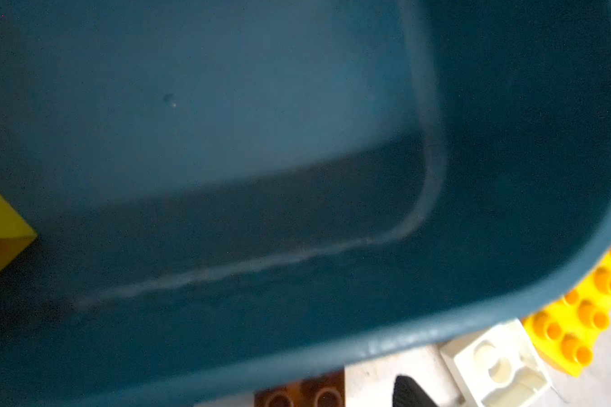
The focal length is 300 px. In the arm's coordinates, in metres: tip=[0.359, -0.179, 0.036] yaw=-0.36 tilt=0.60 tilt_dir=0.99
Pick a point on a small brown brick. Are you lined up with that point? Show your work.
Small brown brick: at (298, 401)
Spot straight below the gripper: (287, 378)
Gap right in the image ≈ 0.004 m
Gap up in the image ≈ -0.008 m
Image right, in the arm's axes = (cos(yaw), sin(yaw)) = (cos(-0.36), sin(-0.36)) = (0.936, -0.352)
Image up, in the arm's axes = (-sin(yaw), cos(yaw)) = (0.352, 0.936)
Move = gap right × image right + gap up × image up = 0.004 × (0.936, -0.352) + (-0.008) × (0.352, 0.936) = (0.001, -0.009) m
Goal = tip + move = (0.359, -0.179) + (0.001, -0.009) = (0.360, -0.188) m
Distance to move = √(0.001² + (-0.009)²) = 0.009 m
Lined up (within 0.02 m)? 0.009 < 0.02, so yes
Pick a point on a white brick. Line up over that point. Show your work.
White brick: at (496, 381)
Spot straight below the gripper: (287, 378)
Gap right in the image ≈ 0.089 m
Gap up in the image ≈ -0.012 m
Image right, in the arm's axes = (cos(yaw), sin(yaw)) = (cos(-0.36), sin(-0.36)) = (0.936, -0.352)
Image up, in the arm's axes = (-sin(yaw), cos(yaw)) = (0.352, 0.936)
Move = gap right × image right + gap up × image up = 0.089 × (0.936, -0.352) + (-0.012) × (0.352, 0.936) = (0.079, -0.043) m
Goal = tip + move = (0.359, -0.179) + (0.079, -0.043) = (0.438, -0.222) m
Distance to move = √(0.079² + (-0.043)²) = 0.090 m
Lined up to begin with (within 0.02 m)? 0.090 ≥ 0.02, so no
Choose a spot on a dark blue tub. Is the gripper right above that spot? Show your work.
Dark blue tub: at (573, 154)
Spot straight below the gripper: (287, 378)
Gap right in the image ≈ 0.074 m
Gap up in the image ≈ 0.063 m
Image right, in the arm's axes = (cos(yaw), sin(yaw)) = (cos(-0.36), sin(-0.36)) = (0.936, -0.352)
Image up, in the arm's axes = (-sin(yaw), cos(yaw)) = (0.352, 0.936)
Move = gap right × image right + gap up × image up = 0.074 × (0.936, -0.352) + 0.063 × (0.352, 0.936) = (0.091, 0.033) m
Goal = tip + move = (0.359, -0.179) + (0.091, 0.033) = (0.450, -0.146) m
Distance to move = √(0.091² + 0.033²) = 0.097 m
Lined up (within 0.02 m)? 0.097 ≥ 0.02, so no
